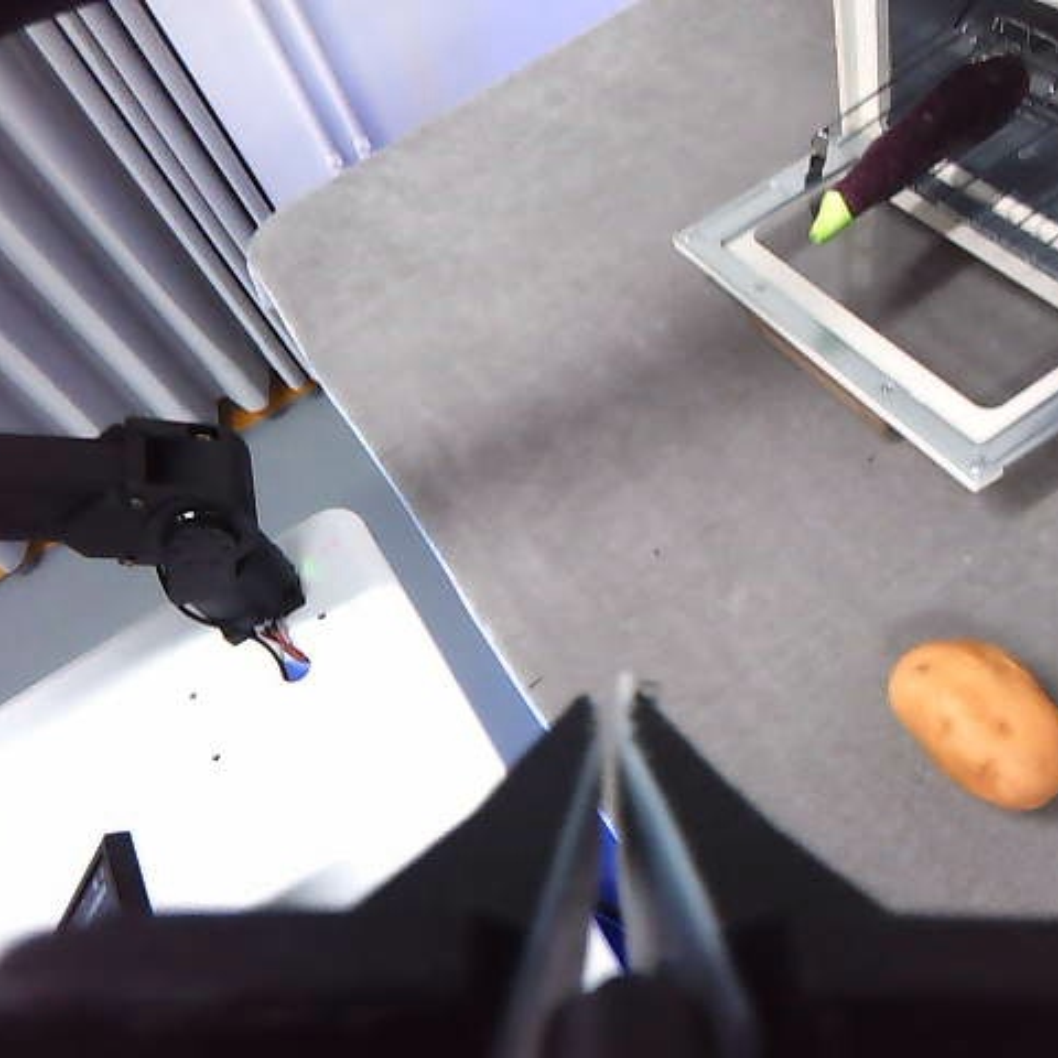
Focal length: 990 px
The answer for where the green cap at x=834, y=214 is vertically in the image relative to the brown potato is up.
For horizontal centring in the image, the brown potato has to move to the left.
